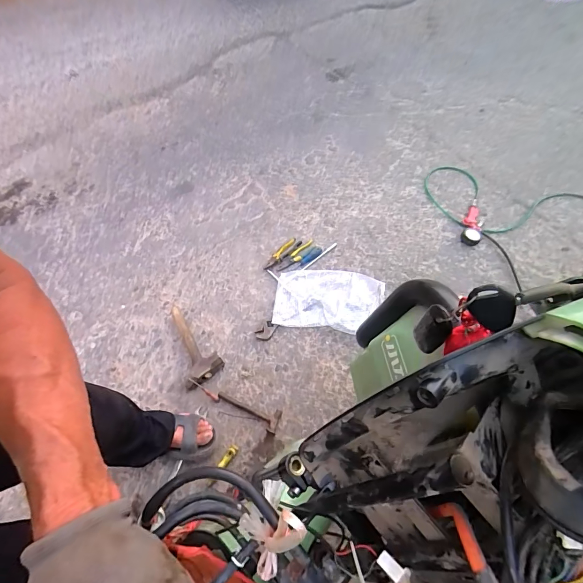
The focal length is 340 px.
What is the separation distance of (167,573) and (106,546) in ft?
0.149

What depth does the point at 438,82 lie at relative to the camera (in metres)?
2.306

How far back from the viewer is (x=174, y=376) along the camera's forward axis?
1149 millimetres

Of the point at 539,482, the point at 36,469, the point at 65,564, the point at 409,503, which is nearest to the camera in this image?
the point at 539,482

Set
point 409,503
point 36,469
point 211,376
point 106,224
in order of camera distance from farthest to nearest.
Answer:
point 106,224
point 211,376
point 409,503
point 36,469

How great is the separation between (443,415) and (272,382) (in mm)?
879

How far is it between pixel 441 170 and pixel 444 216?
12.24 inches

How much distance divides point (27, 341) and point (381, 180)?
163.7 centimetres

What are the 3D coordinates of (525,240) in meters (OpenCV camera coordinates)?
(1.016, -0.221, 1.464)

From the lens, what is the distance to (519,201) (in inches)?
58.15

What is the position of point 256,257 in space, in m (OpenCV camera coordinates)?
(-0.149, -0.141, 1.422)

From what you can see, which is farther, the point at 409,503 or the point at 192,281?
the point at 192,281

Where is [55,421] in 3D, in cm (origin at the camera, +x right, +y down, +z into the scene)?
(-18.3, 10.1, 26.2)

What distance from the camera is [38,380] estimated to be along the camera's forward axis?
0.899 ft

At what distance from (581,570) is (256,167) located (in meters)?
1.807

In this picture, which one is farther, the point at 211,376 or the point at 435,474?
the point at 211,376

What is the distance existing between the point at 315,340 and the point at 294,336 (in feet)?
0.252

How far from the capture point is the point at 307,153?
6.040 feet

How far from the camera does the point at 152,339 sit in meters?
1.239

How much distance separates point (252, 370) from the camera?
1.146 meters

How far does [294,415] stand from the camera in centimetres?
104.0

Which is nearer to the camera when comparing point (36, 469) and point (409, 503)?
point (36, 469)

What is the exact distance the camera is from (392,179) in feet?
5.439
